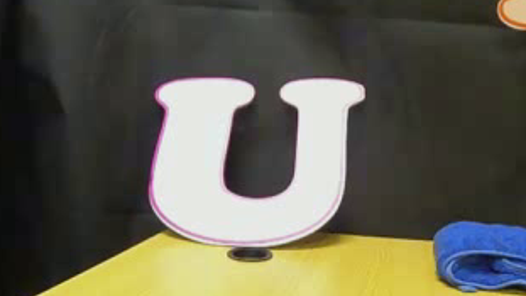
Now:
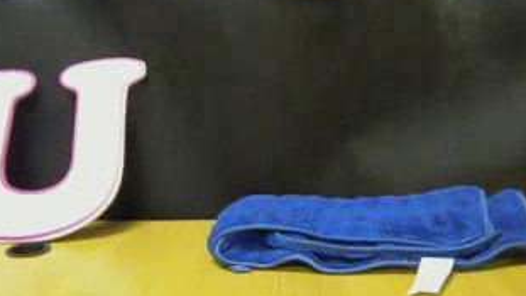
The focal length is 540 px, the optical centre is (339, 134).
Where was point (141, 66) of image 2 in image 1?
[360, 90]
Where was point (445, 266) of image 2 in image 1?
out of view
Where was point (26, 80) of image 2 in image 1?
[246, 90]
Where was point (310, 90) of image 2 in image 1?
[521, 129]
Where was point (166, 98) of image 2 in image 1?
[381, 123]
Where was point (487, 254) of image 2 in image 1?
out of view
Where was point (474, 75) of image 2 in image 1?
out of view
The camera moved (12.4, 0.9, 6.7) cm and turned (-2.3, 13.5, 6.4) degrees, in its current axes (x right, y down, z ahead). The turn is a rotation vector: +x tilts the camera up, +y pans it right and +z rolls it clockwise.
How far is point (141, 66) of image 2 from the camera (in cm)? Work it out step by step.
Same point in image 1: (360, 90)
Lens distortion: too large to triangulate
Depth ≈ 77.1 cm
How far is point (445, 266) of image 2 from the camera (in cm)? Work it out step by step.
Same point in image 1: out of view, so can't triangulate
Depth ≈ 49.4 cm
